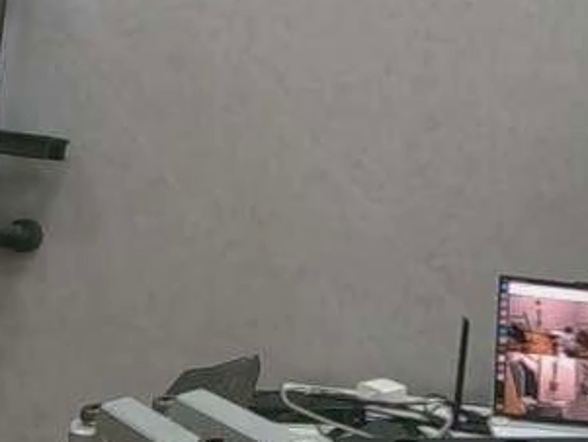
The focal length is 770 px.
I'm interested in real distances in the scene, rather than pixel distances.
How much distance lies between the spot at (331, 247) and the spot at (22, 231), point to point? about 54 cm
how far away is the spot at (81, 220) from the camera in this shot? about 144 cm
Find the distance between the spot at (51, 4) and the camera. about 142 cm
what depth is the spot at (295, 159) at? about 139 cm
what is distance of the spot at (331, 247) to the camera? about 140 cm
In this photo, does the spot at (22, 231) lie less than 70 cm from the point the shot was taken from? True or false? false
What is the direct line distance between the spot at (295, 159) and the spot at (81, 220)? about 40 cm
